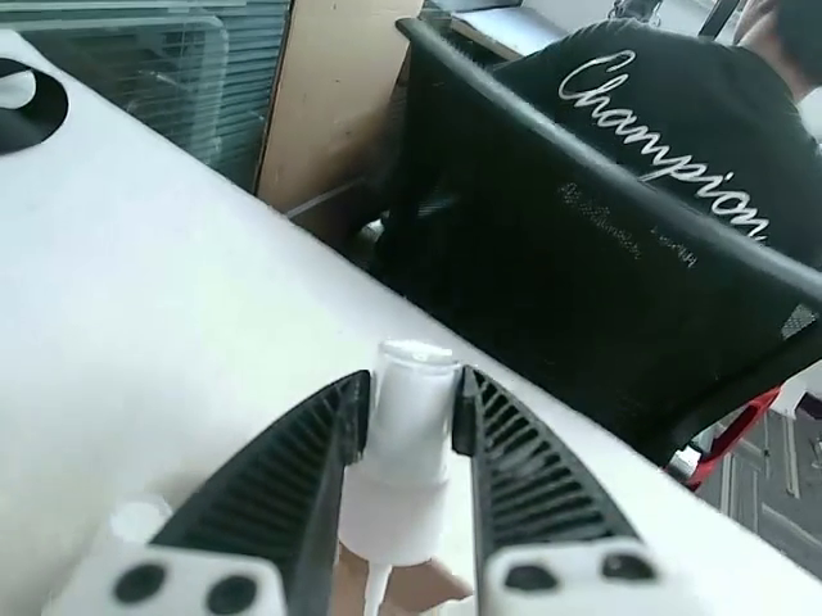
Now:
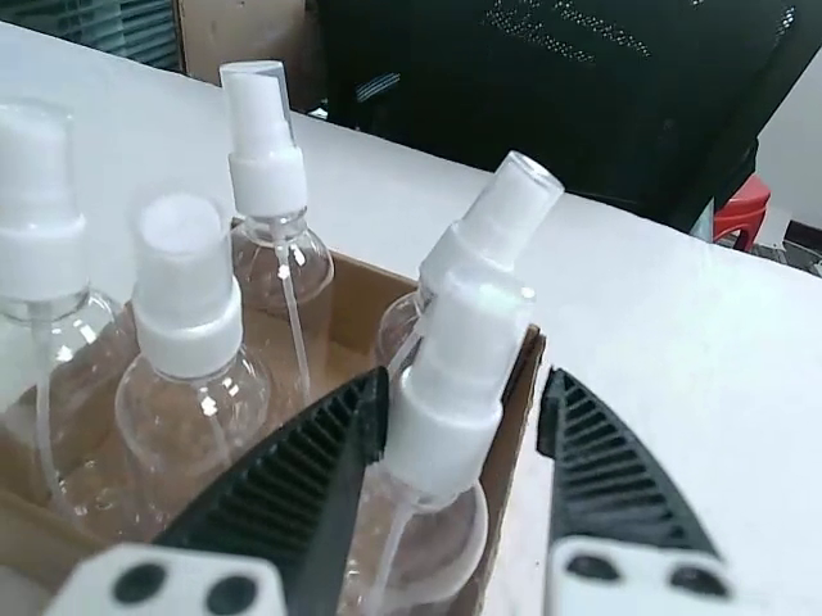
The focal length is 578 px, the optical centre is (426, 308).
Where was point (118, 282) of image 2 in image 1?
[162, 439]
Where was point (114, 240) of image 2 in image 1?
[169, 387]
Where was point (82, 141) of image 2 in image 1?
[167, 262]
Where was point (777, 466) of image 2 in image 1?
out of view
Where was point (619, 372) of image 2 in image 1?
out of view
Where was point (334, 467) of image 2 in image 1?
on the gripper
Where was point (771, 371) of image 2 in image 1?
out of view
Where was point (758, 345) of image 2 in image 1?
out of view
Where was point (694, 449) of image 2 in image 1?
out of view
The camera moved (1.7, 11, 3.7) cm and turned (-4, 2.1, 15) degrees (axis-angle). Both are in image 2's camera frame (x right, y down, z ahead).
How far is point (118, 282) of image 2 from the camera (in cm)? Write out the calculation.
In image 1: (162, 439)
Lens distortion: small
Without the rotation = (162, 439) rotated by (4, -2.1, -15) degrees = (179, 466)
Disparity in y = 466 - 282 = 184 px
Pixels from centre = 466 - 308 = 158 px
Depth = (focal length · move down - pixels from centre · move ahead) / disparity = (578 · 11 - 158 · 3.7) / 184 = (6358 - 584.6) / 184 = 5773.4 / 184 = 31.4 cm
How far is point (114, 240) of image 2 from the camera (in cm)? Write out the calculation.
In image 1: (169, 387)
Lens distortion: small
Without the rotation = (169, 387) rotated by (4, -2.1, -15) degrees = (171, 414)
Disparity in y = 414 - 240 = 174 px
Pixels from centre = 414 - 308 = 106 px
Depth = (focal length · move down - pixels from centre · move ahead) / disparity = (578 · 11 - 106 · 3.7) / 174 = (6358 - 392.2) / 174 = 5965.8 / 174 = 34.3 cm
